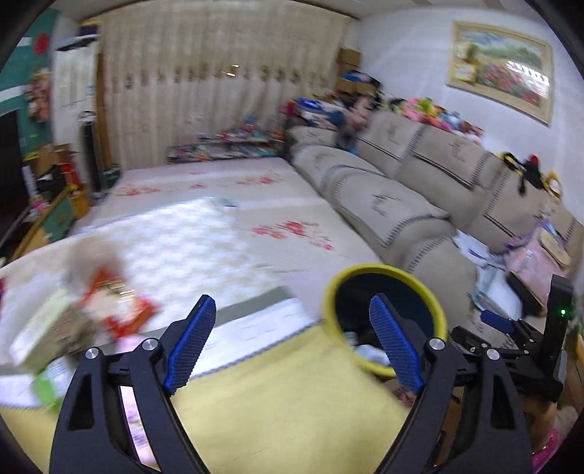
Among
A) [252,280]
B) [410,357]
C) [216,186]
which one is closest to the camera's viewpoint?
[410,357]

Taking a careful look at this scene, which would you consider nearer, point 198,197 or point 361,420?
point 361,420

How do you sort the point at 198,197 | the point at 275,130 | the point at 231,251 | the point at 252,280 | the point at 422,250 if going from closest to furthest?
the point at 252,280 < the point at 231,251 < the point at 422,250 < the point at 198,197 < the point at 275,130

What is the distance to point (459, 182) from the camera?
45.02 inches

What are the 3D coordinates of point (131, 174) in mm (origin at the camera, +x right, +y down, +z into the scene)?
(-1665, -697, 1864)

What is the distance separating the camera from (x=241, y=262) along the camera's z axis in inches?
12.66

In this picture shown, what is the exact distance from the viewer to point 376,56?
1857 mm

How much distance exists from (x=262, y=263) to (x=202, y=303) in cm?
22.4

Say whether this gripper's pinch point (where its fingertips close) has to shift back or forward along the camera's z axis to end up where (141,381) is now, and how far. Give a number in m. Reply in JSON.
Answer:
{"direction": "back", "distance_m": 0.080}

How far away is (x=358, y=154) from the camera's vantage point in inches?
79.01

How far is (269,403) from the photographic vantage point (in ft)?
0.577

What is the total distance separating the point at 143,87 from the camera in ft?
5.455

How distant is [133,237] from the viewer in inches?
12.35

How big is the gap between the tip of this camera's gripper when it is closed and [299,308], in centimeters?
15.6

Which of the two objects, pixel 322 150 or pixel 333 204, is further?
pixel 322 150

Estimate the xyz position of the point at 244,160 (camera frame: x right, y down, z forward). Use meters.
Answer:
(-0.486, -0.849, 2.258)

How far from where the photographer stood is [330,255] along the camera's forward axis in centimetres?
116.9

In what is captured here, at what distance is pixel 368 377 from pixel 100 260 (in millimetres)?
359

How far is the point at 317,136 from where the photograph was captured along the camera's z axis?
1.978 meters

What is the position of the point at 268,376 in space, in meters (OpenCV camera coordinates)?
(-0.023, 0.140, 0.200)

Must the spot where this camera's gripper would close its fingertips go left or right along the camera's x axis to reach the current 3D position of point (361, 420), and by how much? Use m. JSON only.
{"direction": "right", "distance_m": 0.073}

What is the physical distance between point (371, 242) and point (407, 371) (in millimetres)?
1239

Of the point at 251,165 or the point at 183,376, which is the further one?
the point at 251,165

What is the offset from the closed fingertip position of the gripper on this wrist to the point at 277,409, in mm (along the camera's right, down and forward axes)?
(-12, 129, 41)

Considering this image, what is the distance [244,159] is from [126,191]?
4.167 feet

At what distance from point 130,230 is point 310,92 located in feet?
9.428

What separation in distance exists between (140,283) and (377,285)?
0.429 metres
